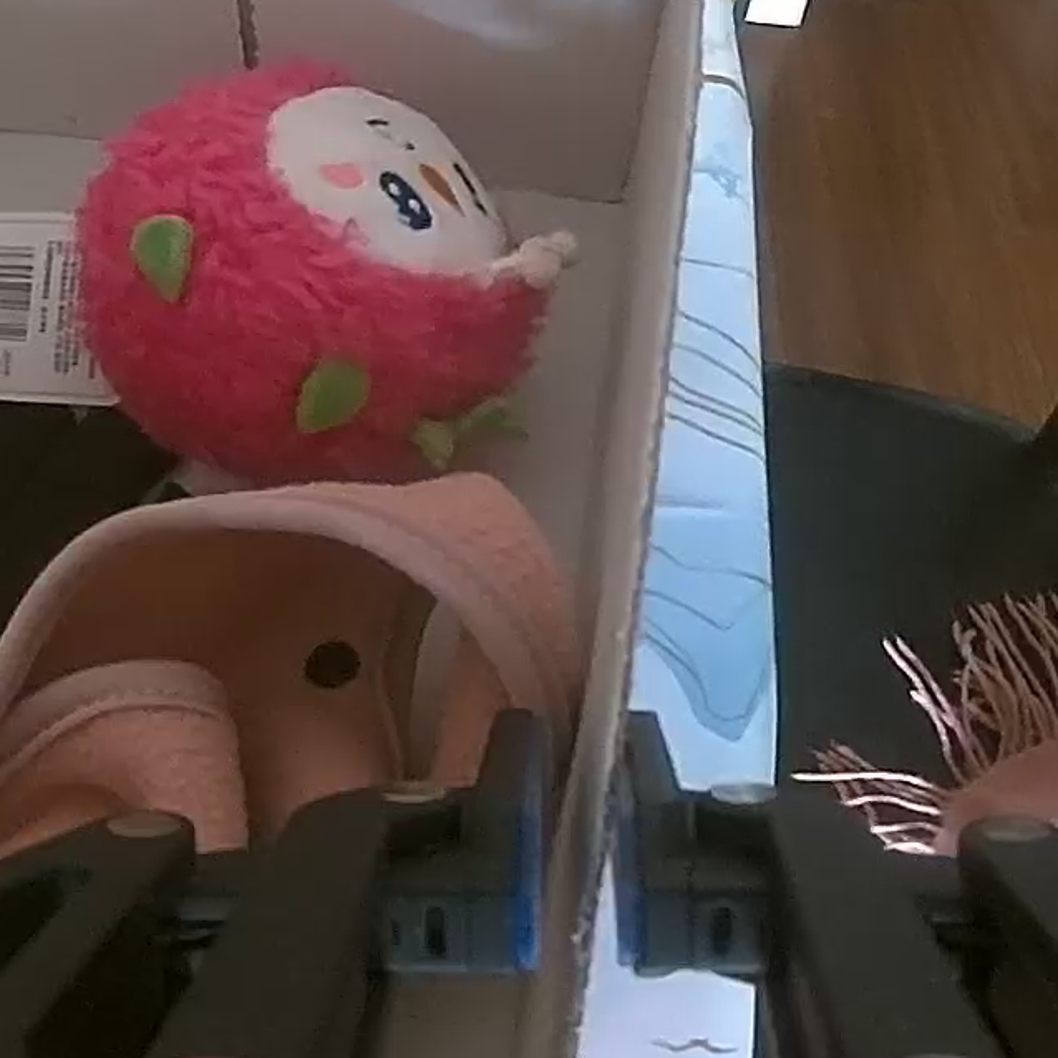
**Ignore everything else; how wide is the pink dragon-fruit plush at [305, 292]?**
Around 9.1 centimetres.

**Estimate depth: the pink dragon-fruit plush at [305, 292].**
Around 21.0 centimetres.

